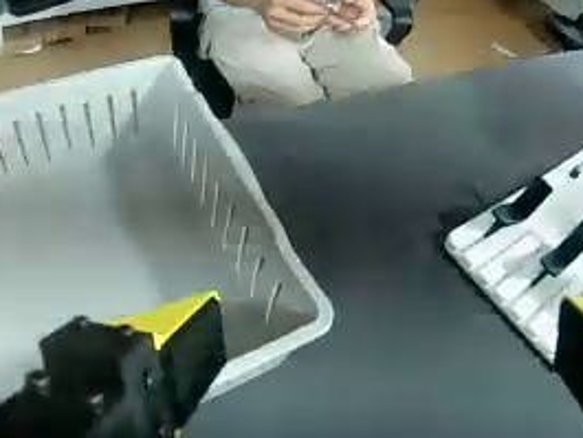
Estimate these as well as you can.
Q1. Can you tell how far the surface at x=271, y=53 is from the camera? Answer in metres. Return JSON.
A1. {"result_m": 0.889}

Q2. Tell me how far into the scene the surface at x=350, y=370 sits, measured from the camera. Answer in metres. Return JSON.
A2. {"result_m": 0.294}

Q3. depth from camera for the surface at x=234, y=60
Answer in metres. Return JSON.
A3. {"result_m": 0.889}

